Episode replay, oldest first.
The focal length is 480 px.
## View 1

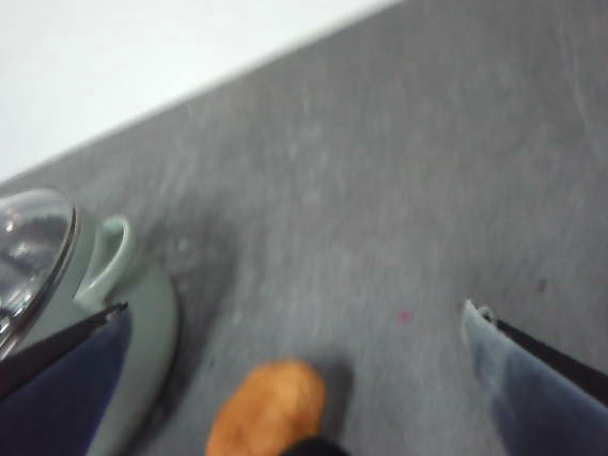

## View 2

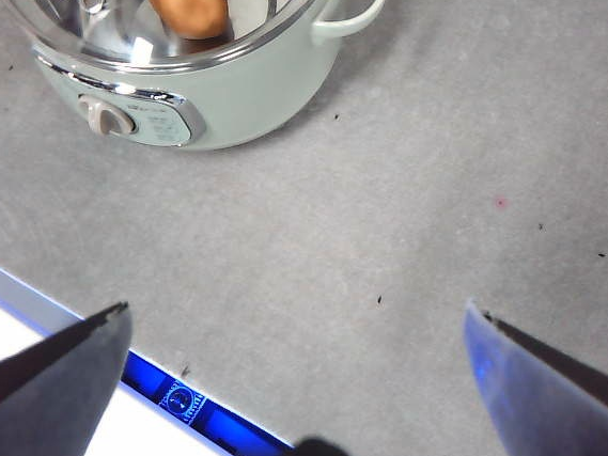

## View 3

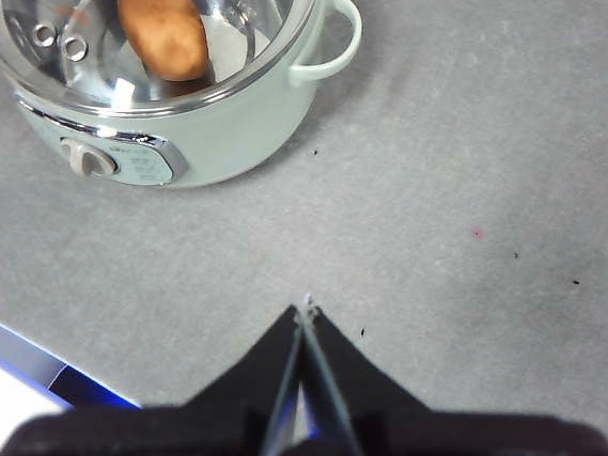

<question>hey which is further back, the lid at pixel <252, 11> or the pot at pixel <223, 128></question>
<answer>the lid</answer>
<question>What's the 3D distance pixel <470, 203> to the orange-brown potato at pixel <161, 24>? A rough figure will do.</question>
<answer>293mm</answer>
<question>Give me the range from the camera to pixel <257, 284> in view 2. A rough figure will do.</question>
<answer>398mm</answer>
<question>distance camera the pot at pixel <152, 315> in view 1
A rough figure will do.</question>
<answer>368mm</answer>
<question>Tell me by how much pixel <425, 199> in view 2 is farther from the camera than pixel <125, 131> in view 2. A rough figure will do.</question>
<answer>66mm</answer>
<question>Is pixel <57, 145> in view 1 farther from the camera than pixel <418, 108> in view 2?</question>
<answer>yes</answer>
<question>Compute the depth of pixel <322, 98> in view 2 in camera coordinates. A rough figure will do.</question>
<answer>437mm</answer>
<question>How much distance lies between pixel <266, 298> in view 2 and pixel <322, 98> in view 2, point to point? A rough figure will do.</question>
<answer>187mm</answer>
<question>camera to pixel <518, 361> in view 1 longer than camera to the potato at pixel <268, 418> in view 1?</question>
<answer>no</answer>
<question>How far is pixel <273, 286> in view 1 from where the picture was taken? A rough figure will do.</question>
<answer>413mm</answer>
